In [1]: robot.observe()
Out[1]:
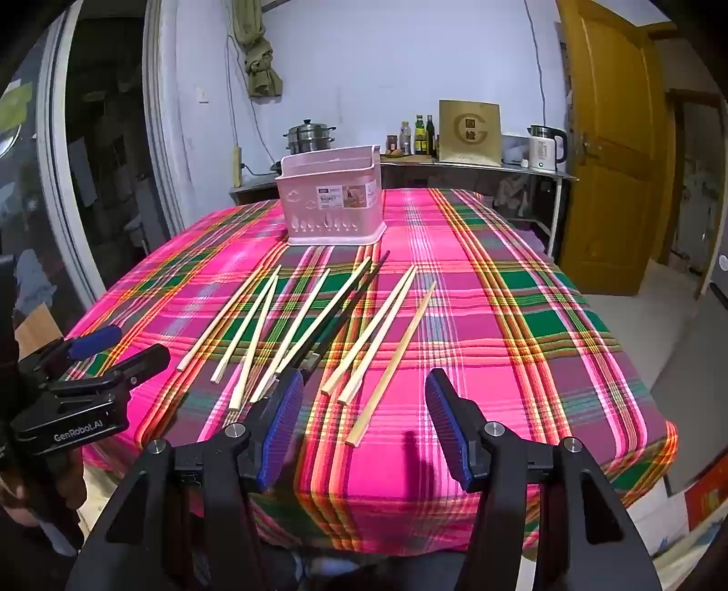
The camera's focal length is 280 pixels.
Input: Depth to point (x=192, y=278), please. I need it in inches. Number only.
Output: 14.4
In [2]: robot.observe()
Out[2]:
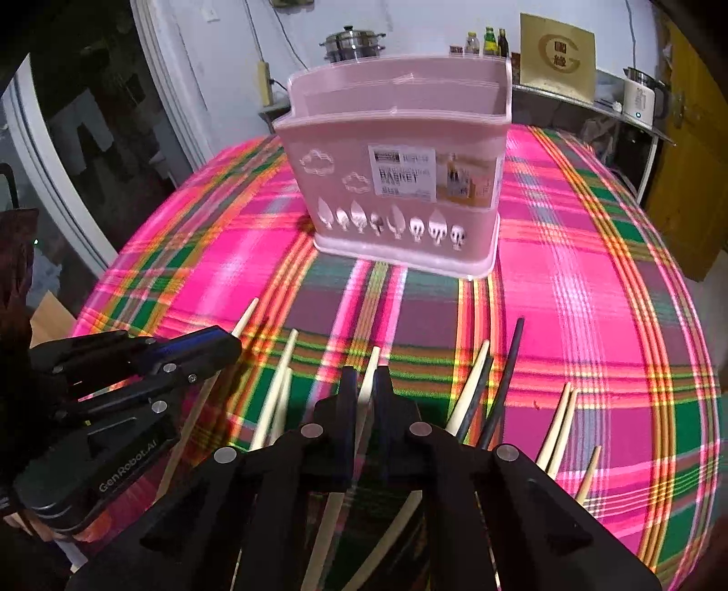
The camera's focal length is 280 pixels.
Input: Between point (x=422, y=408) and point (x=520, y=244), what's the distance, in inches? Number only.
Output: 5.8
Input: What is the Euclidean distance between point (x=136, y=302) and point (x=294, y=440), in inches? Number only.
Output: 11.5
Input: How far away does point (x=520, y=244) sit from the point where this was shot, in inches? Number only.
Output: 7.5
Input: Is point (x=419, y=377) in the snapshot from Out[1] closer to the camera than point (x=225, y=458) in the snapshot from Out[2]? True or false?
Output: False.
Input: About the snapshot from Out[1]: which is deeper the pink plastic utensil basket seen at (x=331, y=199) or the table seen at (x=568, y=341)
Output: pink plastic utensil basket
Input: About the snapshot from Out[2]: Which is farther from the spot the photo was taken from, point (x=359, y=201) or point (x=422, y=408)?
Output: point (x=359, y=201)
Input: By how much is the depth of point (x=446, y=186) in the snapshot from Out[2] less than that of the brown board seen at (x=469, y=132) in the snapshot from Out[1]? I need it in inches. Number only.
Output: 34.4
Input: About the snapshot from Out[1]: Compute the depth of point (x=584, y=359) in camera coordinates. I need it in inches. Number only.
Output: 6.8
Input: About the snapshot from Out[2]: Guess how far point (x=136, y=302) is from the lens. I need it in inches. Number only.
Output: 9.5
